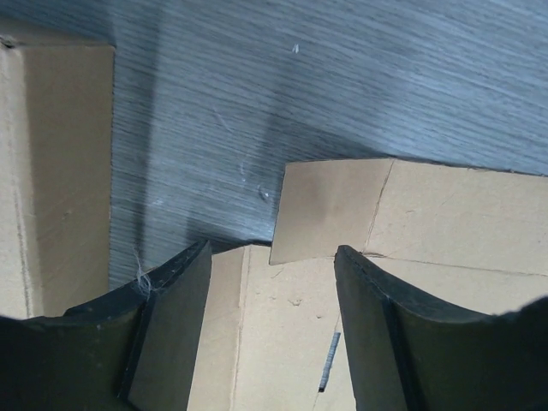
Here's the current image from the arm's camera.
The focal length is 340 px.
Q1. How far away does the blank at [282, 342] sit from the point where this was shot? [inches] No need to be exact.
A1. Around 9 in.

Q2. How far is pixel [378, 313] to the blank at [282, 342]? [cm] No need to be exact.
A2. Around 16 cm.

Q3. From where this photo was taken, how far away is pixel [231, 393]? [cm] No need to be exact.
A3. Around 25 cm.

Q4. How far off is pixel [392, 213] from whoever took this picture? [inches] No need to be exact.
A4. Around 7 in.

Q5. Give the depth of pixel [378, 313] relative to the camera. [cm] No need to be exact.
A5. Around 9 cm.

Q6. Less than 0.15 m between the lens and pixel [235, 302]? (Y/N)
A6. N.

